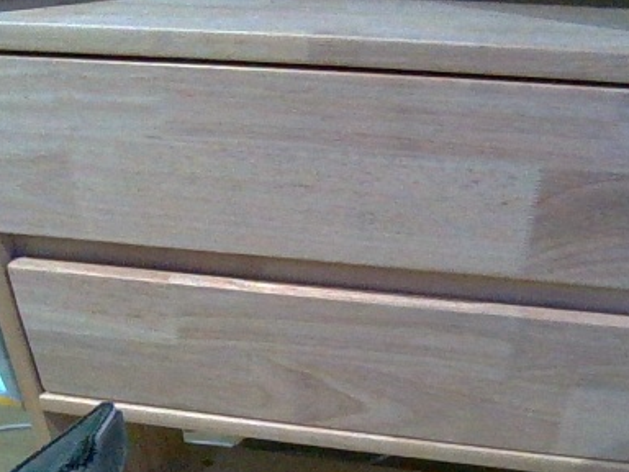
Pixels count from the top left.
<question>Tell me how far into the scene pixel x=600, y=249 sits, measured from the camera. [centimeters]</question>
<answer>41.6 centimetres</answer>
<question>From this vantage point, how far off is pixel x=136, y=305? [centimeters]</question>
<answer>49.9 centimetres</answer>
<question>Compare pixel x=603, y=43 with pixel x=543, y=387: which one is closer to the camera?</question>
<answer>pixel x=603, y=43</answer>
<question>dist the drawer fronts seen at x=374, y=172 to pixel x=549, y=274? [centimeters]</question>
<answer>13.5 centimetres</answer>
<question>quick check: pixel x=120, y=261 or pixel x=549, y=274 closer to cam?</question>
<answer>pixel x=549, y=274</answer>
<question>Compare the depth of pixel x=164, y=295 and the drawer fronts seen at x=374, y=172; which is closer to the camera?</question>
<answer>the drawer fronts seen at x=374, y=172</answer>
